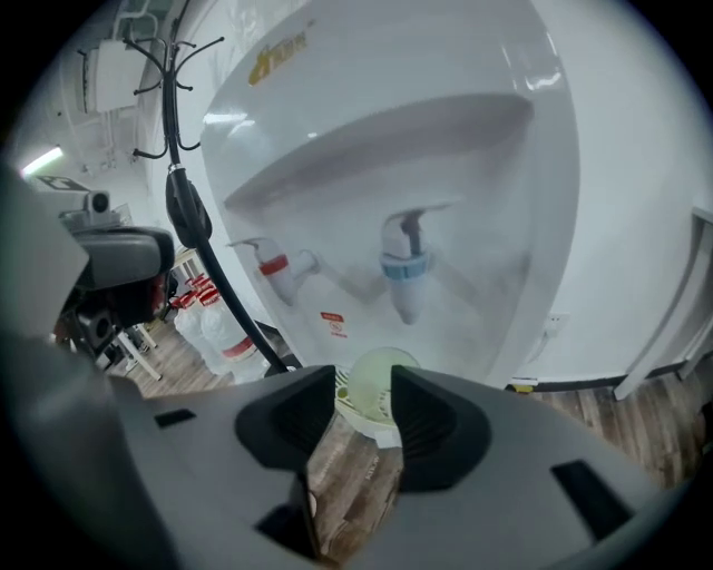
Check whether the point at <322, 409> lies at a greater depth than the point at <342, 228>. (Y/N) N
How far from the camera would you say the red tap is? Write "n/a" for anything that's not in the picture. About 128 mm
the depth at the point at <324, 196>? About 127 mm
